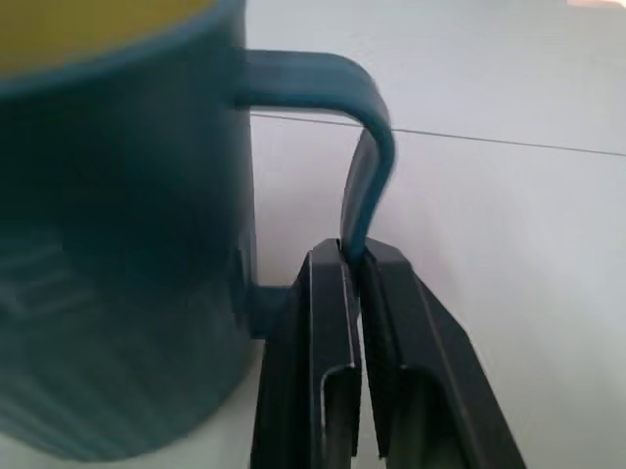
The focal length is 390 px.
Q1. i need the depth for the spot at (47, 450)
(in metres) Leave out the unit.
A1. 0.093

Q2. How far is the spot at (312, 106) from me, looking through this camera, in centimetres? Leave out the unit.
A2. 6.5

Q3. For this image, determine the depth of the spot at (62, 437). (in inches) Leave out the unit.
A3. 3.3

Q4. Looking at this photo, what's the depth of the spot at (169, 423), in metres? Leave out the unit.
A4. 0.093

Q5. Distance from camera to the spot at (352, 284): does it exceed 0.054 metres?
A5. Yep.

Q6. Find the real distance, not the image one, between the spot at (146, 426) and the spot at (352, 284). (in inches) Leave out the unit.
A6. 2.4

